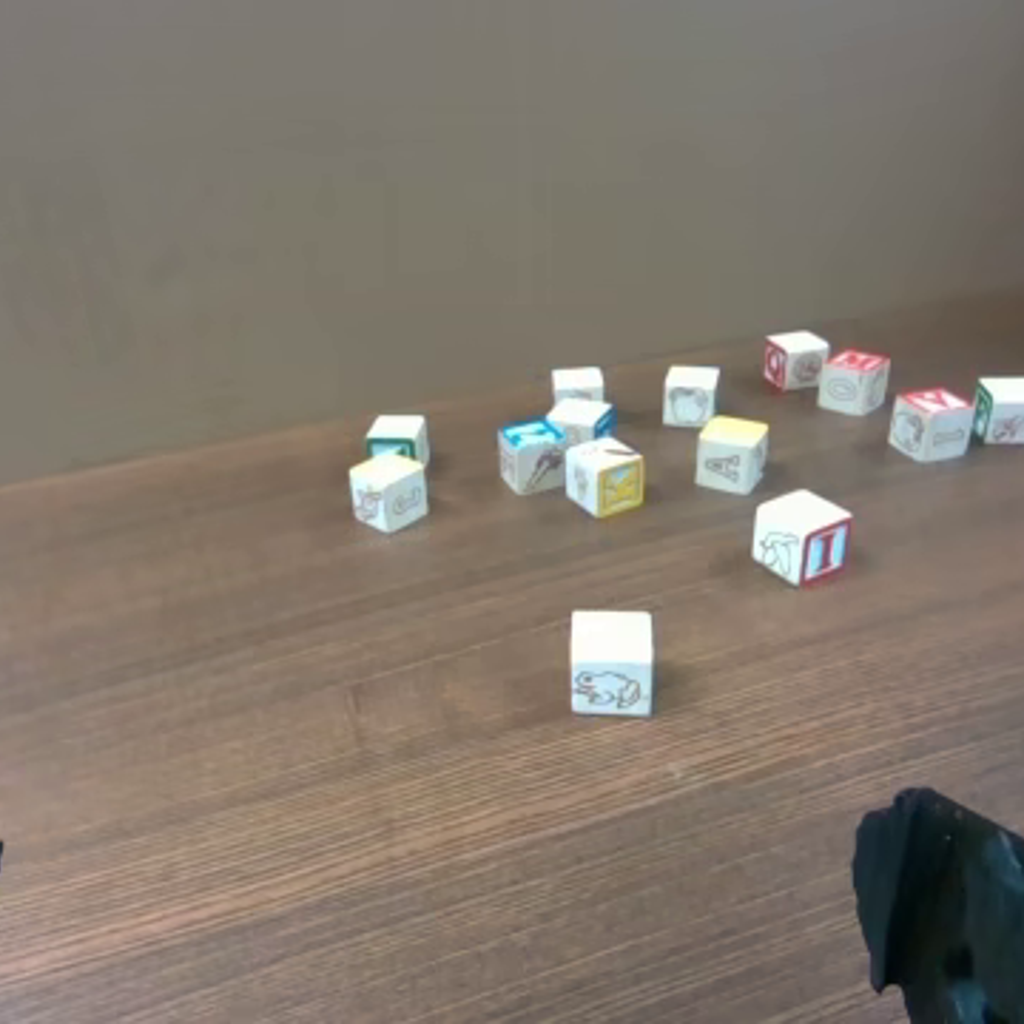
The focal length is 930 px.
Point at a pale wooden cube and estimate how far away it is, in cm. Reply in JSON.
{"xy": [610, 635], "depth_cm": 35.9}
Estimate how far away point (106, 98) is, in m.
0.51
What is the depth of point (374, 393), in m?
0.64
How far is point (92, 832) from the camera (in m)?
0.33
